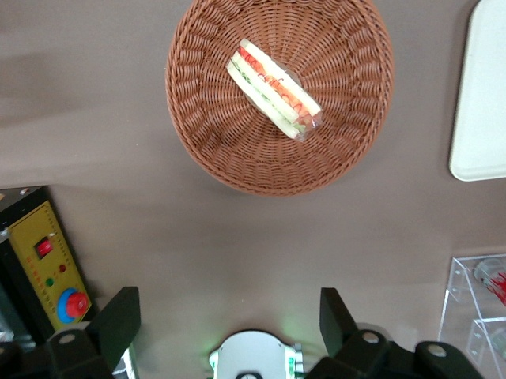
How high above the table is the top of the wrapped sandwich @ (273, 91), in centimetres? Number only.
13.1

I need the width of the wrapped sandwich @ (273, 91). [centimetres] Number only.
5.1

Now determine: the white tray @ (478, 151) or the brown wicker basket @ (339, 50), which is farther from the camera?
white tray

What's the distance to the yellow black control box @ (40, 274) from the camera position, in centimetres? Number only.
47.0

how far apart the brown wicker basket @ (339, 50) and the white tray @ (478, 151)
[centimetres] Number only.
27.7

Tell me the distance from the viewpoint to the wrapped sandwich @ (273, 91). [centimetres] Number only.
35.4

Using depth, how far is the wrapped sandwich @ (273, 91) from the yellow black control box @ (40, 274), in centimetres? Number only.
44.4

